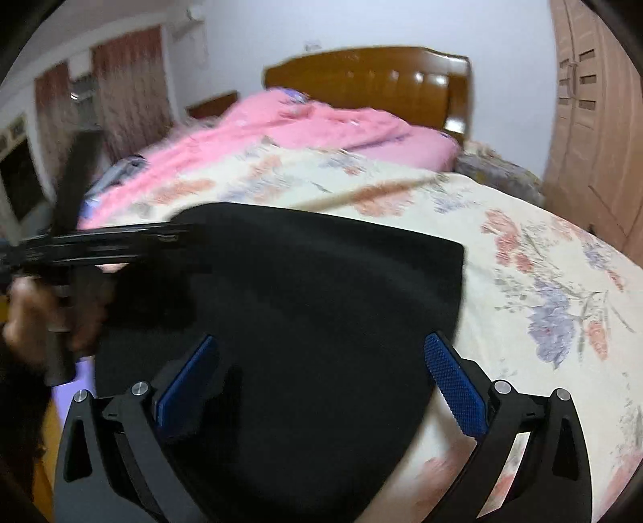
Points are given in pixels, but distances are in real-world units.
Please give distance of pixel [439, 128] from pixel [168, 101]. Roughly is fine.
Answer:
417 cm
Of pixel [400, 64] and pixel [168, 101], which sits deeper in the scene?
Answer:
pixel [168, 101]
For pixel [277, 168] and pixel [439, 128], whose distance to the camera is larger?
Answer:
pixel [439, 128]
In this image, is pixel [480, 286] over 40 cm away from the camera?
Answer:
no
How much depth separates pixel [515, 365] from pixel [398, 151]? Roughly is fine.
Answer:
78 cm
Between pixel [398, 151] and pixel [480, 286], what's the distance? Roughly is fine.
Answer:
89 cm
How far does pixel [277, 168] sit from pixel [515, 365]? Roughly is fine.
Answer:
54 cm
